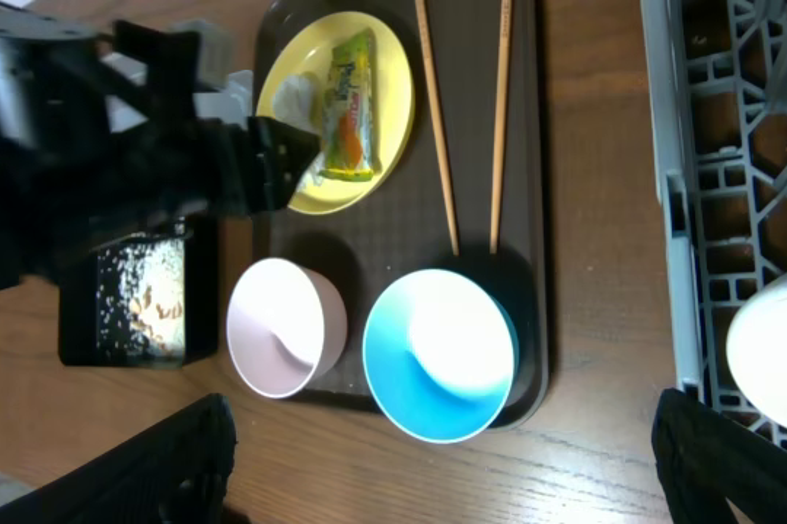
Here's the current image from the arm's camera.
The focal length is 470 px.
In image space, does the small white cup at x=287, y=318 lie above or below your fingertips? The small white cup at x=287, y=318 appears above the fingertips in the 2D image.
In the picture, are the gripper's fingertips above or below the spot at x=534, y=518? The gripper's fingertips appear above the spot at x=534, y=518 in the picture.
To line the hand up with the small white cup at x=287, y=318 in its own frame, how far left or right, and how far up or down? It's 14.2 centimetres left and 16.7 centimetres down in the gripper's frame.
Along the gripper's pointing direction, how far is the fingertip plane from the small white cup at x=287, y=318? 31.6 centimetres ahead.
